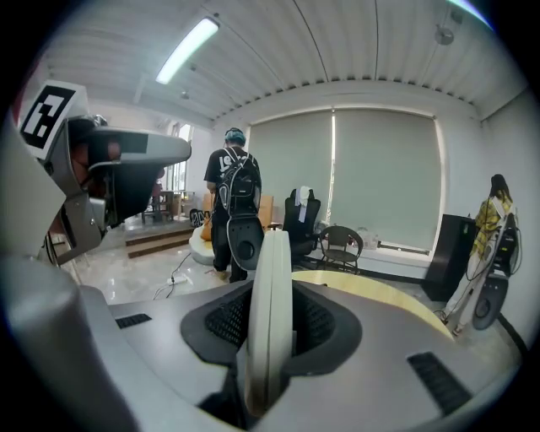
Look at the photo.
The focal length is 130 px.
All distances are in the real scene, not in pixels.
Going straight from the spot at (265, 155) to the spot at (389, 173) covers 235 centimeters.
How much farther the spot at (310, 136) is than the spot at (294, 253) from the camera: 47 centimeters.
Judging by eye, the spot at (328, 245) is 182 centimeters from the camera.
The distance separating the spot at (330, 172) and the spot at (294, 253) is roughly 148 centimeters.
Judging by eye, the spot at (389, 173) is 154 centimeters from the camera.
The camera sees the spot at (265, 155) at a depth of 260 centimeters.
